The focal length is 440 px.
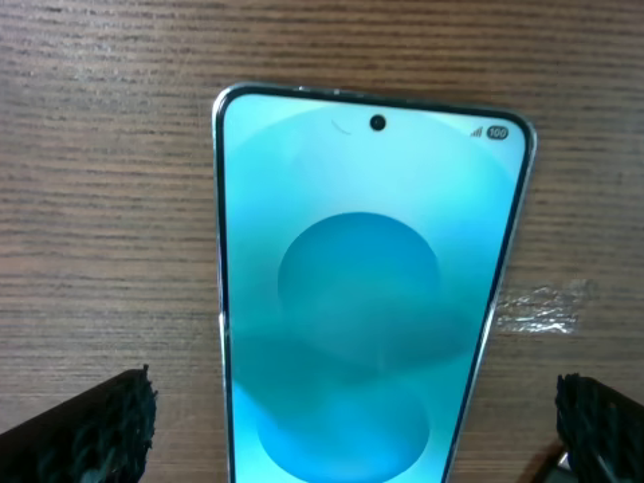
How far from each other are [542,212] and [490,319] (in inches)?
1.26

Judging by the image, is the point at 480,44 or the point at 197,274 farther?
the point at 197,274

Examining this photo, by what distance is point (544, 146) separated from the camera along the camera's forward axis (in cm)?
9.9

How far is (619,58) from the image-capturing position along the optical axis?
0.298ft

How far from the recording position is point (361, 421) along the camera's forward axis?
0.128 meters

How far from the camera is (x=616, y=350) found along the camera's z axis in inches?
4.77

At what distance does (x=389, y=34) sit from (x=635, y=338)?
4.35 inches

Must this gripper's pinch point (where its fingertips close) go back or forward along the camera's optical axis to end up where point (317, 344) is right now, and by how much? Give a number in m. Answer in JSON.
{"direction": "forward", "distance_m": 0.022}

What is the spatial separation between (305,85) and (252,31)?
0.050 ft

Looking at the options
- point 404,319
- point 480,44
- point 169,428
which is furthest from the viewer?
point 169,428

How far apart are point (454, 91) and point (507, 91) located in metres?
0.012

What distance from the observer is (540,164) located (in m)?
0.101

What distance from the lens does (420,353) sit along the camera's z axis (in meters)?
0.117

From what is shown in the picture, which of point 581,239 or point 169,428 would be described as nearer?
point 581,239

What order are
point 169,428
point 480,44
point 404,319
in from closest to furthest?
point 480,44 < point 404,319 < point 169,428

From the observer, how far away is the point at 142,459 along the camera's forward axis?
97 mm

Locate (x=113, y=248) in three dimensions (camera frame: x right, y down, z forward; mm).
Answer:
(-53, 2, 117)

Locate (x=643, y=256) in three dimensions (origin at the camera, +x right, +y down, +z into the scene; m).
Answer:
(0.087, 0.004, 0.109)

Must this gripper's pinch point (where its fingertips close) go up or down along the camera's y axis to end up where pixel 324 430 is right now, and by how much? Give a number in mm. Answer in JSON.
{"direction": "down", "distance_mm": 22}

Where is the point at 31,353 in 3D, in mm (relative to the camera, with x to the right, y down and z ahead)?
(-82, 32, 131)

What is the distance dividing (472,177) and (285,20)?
2.09 inches

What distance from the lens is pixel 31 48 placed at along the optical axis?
0.098 meters

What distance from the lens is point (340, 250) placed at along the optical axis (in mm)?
105

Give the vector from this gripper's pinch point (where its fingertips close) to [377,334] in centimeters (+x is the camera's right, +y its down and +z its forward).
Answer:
(0.7, -0.9, 2.0)

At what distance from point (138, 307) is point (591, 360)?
0.431 ft

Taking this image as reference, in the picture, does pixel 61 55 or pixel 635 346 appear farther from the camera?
pixel 635 346

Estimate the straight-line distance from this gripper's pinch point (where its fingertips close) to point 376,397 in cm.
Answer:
3.2
